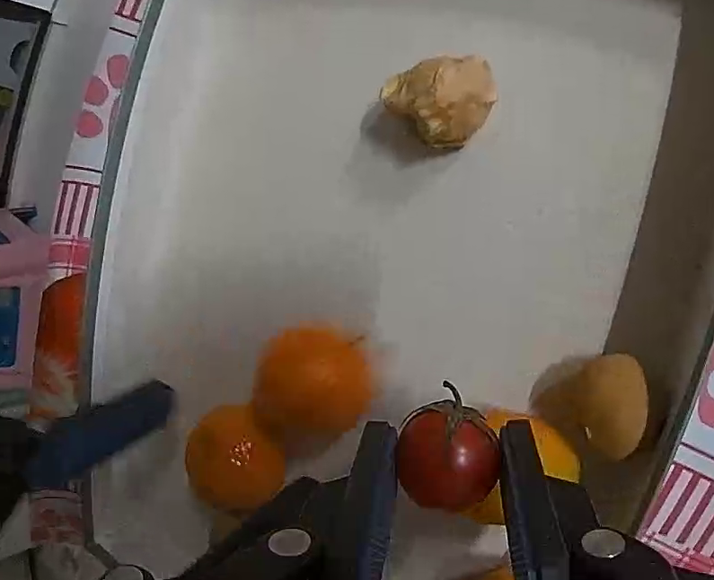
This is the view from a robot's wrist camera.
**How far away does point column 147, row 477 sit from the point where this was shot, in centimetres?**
The depth of point column 147, row 477 is 24 cm.

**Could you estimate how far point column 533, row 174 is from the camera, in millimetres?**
The camera sees point column 533, row 174 at a depth of 151 mm.

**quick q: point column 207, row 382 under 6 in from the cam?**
No

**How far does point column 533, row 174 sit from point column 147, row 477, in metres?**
The straight-line distance between point column 147, row 477 and point column 533, row 174 is 0.22 m.

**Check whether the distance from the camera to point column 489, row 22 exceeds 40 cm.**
No

